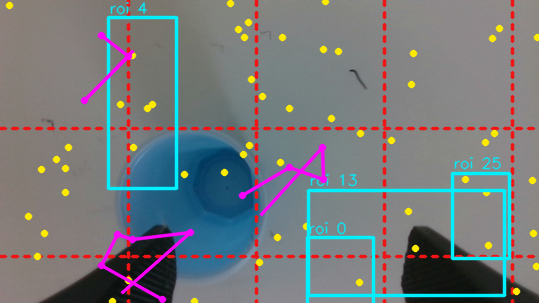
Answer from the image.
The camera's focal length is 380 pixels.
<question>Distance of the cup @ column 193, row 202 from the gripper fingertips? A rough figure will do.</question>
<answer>5 in</answer>
